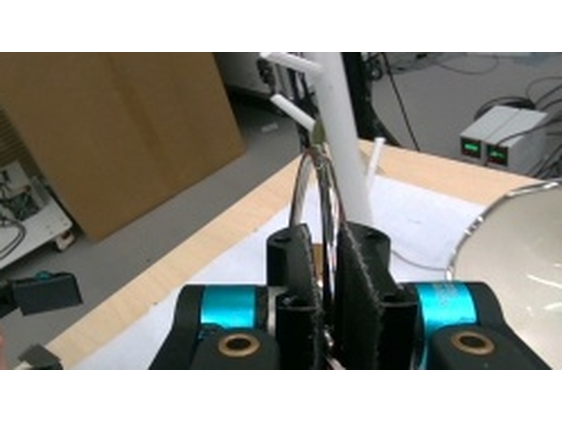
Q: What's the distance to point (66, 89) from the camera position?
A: 1.60 metres
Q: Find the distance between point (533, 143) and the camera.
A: 1.45 metres
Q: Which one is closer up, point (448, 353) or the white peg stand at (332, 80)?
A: point (448, 353)
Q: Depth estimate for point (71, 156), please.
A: 1.68 metres
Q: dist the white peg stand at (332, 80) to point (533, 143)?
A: 1.36 metres
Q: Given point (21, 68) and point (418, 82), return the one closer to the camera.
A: point (21, 68)
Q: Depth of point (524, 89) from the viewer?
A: 1.93 metres
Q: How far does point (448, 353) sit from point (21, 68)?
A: 1.71 metres
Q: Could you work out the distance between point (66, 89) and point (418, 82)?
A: 1.46 metres
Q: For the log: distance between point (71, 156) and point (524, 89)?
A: 1.70 metres
